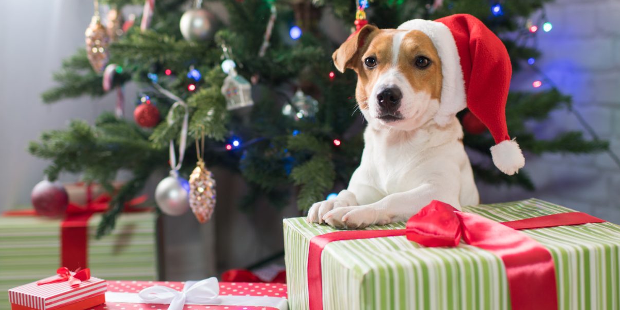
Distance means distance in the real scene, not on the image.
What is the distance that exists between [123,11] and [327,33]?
0.72 metres

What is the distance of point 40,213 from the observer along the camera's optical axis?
1.48 meters

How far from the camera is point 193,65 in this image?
1.38 metres

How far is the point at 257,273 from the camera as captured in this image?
179 cm

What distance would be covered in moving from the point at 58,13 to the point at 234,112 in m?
0.75

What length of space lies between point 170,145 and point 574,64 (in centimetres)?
123

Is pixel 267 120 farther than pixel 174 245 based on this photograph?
No

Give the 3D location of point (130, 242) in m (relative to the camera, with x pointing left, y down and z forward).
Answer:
(0.49, 0.24, 1.48)

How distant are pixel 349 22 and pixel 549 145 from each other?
59cm

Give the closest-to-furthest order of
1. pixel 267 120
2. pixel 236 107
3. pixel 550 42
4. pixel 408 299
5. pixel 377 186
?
pixel 408 299 → pixel 377 186 → pixel 236 107 → pixel 267 120 → pixel 550 42

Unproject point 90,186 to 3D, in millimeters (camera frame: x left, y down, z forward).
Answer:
(647, 92, 1596)

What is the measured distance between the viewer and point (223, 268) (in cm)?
206

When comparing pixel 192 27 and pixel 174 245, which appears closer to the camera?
pixel 192 27

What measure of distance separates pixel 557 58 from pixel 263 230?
1.17 metres

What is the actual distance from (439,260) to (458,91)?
13.8 inches

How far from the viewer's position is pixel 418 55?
870 mm

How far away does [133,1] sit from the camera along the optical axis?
1.50m

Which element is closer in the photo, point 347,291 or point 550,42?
point 347,291

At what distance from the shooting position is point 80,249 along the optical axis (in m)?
1.44

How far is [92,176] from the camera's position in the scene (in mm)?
1389

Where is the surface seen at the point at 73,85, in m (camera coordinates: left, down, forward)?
(0.69, -0.20, 1.58)

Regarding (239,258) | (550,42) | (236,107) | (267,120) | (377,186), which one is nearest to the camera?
(377,186)

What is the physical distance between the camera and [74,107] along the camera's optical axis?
73.2 inches
